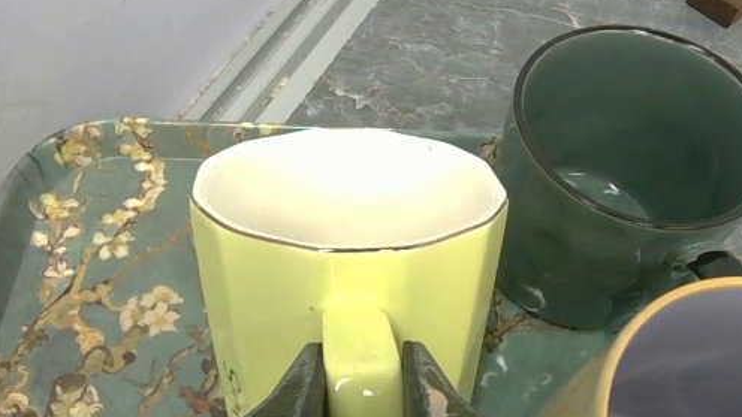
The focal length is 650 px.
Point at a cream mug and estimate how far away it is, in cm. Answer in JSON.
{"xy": [349, 217], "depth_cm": 17.5}
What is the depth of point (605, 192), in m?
0.296
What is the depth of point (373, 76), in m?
0.345
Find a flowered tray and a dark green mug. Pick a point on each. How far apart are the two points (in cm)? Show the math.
Flowered tray: pixel (72, 381), depth ≈ 26.0 cm
Dark green mug: pixel (641, 150), depth ≈ 27.4 cm
Gap in the image plane ≈ 25.4 cm
Depth gap = 27.4 − 26.0 = 1.4 cm
Straight-line distance = √(gap in the image plane² + depth gap²) = √(25.4² + 1.4²) = 25.4 cm
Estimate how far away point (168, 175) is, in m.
0.309
